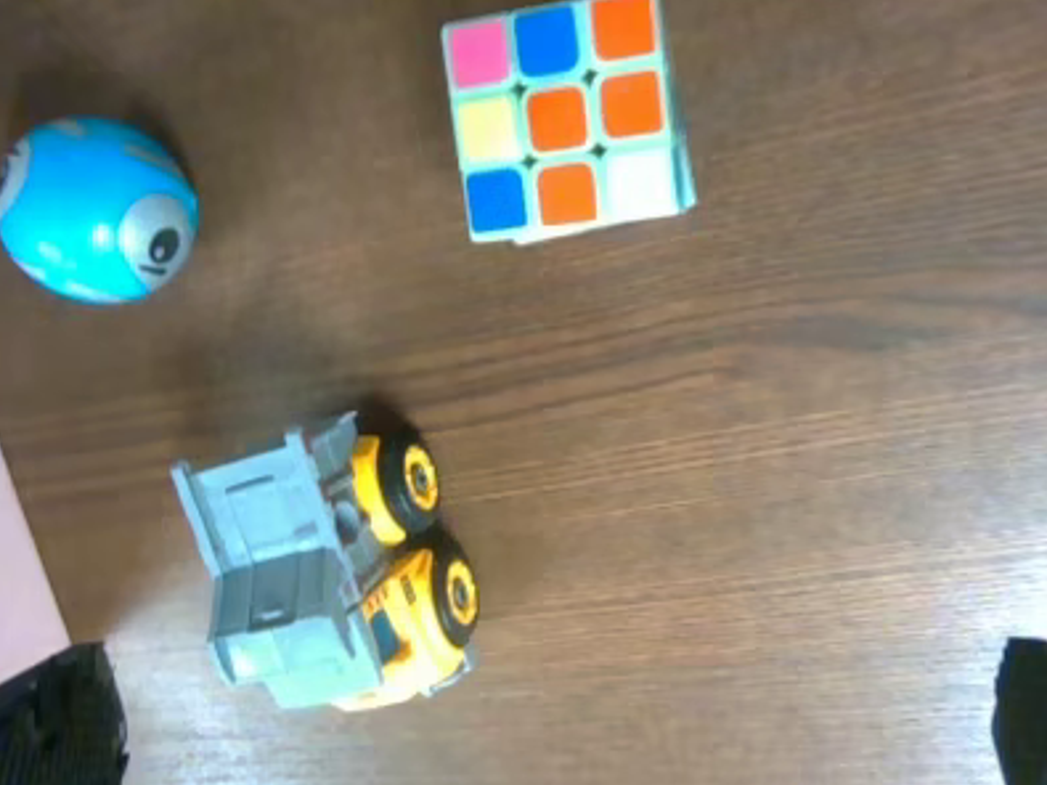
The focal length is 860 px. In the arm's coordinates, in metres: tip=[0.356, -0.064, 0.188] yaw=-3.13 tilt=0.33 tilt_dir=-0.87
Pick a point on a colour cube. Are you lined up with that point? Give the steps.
Colour cube: at (563, 112)
Spot straight below the gripper: (666, 383)
Gap right in the picture ≈ -0.024 m
Gap up in the picture ≈ 0.078 m
Picture right, in the arm's axes = (cos(yaw), sin(yaw)) = (cos(-3.13), sin(-3.13)) = (-1.000, -0.012)
Picture up, in the arm's axes = (-sin(yaw), cos(yaw)) = (0.012, -1.000)
Move = gap right × picture right + gap up × picture up = -0.024 × (-1.000, -0.012) + 0.078 × (0.012, -1.000) = (0.025, -0.078) m
Target = tip + move = (0.356, -0.064) + (0.025, -0.078) = (0.381, -0.142) m
Distance to move = √(0.025² + (-0.078)²) = 0.082 m
Lined up (within 0.02 m)? 0.082 ≥ 0.02, so no
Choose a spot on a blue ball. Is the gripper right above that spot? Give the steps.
Blue ball: at (94, 192)
Spot straight below the gripper: (666, 383)
Gap right in the picture ≈ -0.170 m
Gap up in the picture ≈ 0.060 m
Picture right, in the arm's axes = (cos(yaw), sin(yaw)) = (cos(-3.13), sin(-3.13)) = (-1.000, -0.012)
Picture up, in the arm's axes = (-sin(yaw), cos(yaw)) = (0.012, -1.000)
Move = gap right × picture right + gap up × picture up = -0.170 × (-1.000, -0.012) + 0.060 × (0.012, -1.000) = (0.171, -0.058) m
Target = tip + move = (0.356, -0.064) + (0.171, -0.058) = (0.527, -0.122) m
Distance to move = √(0.171² + (-0.058)²) = 0.181 m
Lined up (within 0.02 m)? 0.181 ≥ 0.02, so no
